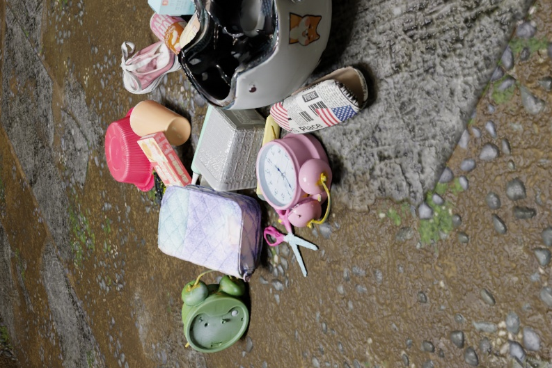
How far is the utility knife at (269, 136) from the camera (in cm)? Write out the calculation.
Edges: (274, 119), (258, 197)
Actual size parallel to the image plane ≈ 12.4 cm
Apparent size = √((274 − 258)² + (197 − 119)²) = 80 px
Focal length ≈ 640 px
Distance from the camera = focal length × actual size ÷ apparent size = 640 × 12.4 ÷ 80 = 99.2 cm
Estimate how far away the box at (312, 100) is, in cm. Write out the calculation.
Edges: (279, 126), (366, 81)
Actual size parallel to the image plane ≈ 13.2 cm
Apparent size = √((366 − 279)² + (126 − 81)²) = 98 px
Distance from the camera = focal length × actual size ÷ apparent size = 640 × 13.2 ÷ 98 = 86.2 cm
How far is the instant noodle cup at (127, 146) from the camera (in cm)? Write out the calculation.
Edges: (120, 119), (145, 191)
Actual size parallel to the image plane ≈ 17.2 cm
Apparent size = √((145 − 120)² + (191 − 119)²) = 76 px
Distance from the camera = focal length × actual size ÷ apparent size = 640 × 17.2 ÷ 76 = 144.8 cm
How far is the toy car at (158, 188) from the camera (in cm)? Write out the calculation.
Edges: (155, 171), (159, 205)
Actual size parallel to the image plane ≈ 7.0 cm
Apparent size = √((159 − 155)² + (205 − 171)²) = 34 px
Distance from the camera = focal length × actual size ÷ apparent size = 640 × 7.0 ÷ 34 = 131.8 cm
